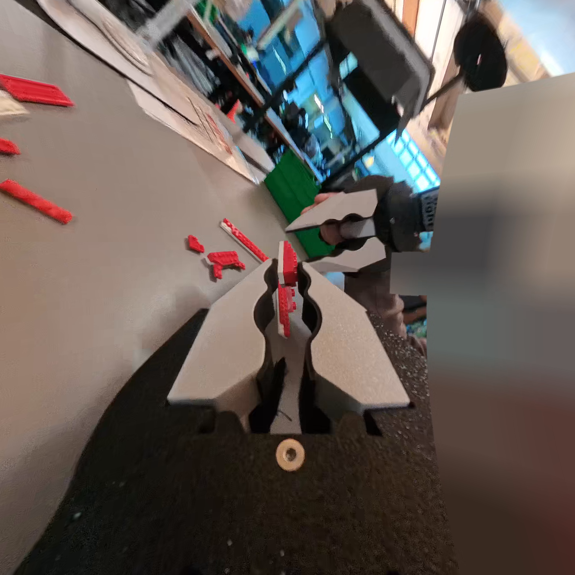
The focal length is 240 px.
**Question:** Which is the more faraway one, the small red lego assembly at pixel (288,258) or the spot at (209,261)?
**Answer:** That's the spot at (209,261).

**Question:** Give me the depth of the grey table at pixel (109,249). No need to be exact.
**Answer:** That's 170 mm.

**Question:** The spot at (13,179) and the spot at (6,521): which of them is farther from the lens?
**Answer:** The spot at (13,179), I'd say.

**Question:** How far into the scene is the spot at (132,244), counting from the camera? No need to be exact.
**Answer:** I'd say 189 mm.

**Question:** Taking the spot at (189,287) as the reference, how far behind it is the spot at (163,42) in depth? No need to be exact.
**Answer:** The spot at (163,42) is 3039 mm farther back.

